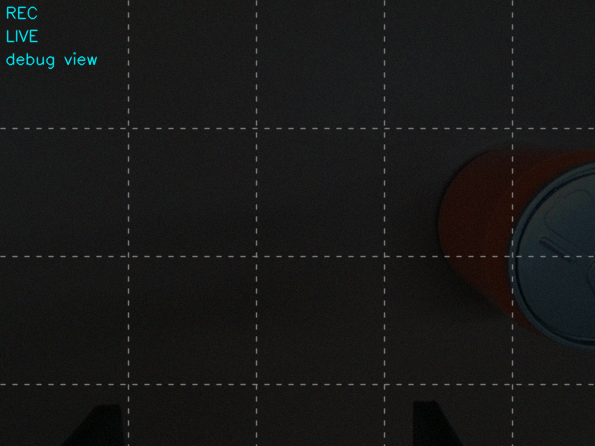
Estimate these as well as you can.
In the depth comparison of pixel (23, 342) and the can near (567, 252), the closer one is the can near (567, 252).
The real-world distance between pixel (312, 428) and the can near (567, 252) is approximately 41.3 cm.
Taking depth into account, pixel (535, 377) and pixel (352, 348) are 24.5 cm apart.
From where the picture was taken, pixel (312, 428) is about 66.2 cm away.
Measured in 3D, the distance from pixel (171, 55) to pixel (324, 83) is 18.2 cm.
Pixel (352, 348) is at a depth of 63.9 cm.
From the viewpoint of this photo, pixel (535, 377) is 63.8 cm away.
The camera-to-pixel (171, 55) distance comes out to 58.0 cm.
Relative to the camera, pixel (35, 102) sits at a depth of 59.5 cm.
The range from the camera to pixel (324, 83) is 58.0 cm.
